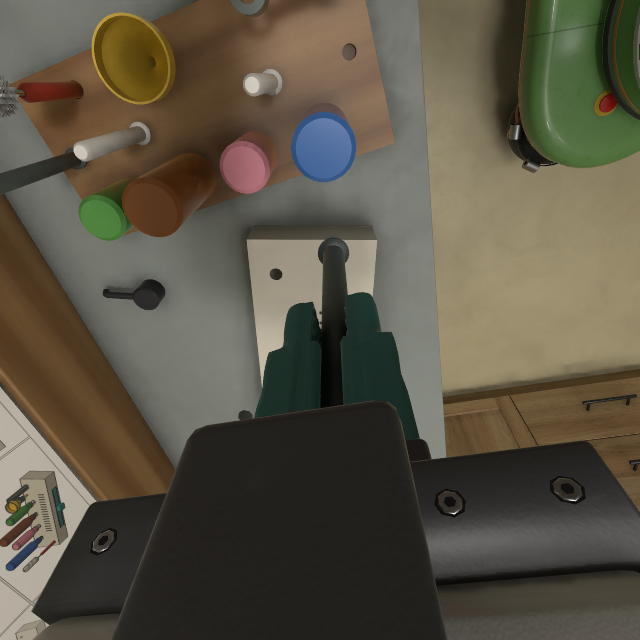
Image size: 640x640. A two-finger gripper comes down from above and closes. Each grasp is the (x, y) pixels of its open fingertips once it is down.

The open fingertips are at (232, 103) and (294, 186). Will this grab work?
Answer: No

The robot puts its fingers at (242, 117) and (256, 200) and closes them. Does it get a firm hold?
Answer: Yes

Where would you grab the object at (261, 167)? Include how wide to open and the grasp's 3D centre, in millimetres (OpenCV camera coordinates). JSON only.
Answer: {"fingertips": [[223, 126], [278, 191]], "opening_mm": 61, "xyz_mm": [-53, -124, 306]}

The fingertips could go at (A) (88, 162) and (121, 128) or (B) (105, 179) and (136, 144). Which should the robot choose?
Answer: A

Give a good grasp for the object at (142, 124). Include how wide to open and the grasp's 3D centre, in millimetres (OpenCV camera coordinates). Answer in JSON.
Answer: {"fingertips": [[84, 121], [123, 167]], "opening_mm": 36, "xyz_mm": [-153, -124, 278]}

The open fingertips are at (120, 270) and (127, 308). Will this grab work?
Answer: Yes

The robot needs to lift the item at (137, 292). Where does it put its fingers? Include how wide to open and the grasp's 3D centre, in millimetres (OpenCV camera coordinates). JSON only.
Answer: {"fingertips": [[139, 263], [147, 316]], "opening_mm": 66, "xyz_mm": [-195, -31, 434]}

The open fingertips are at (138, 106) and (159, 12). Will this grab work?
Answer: Yes

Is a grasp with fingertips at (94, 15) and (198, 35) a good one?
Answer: Yes

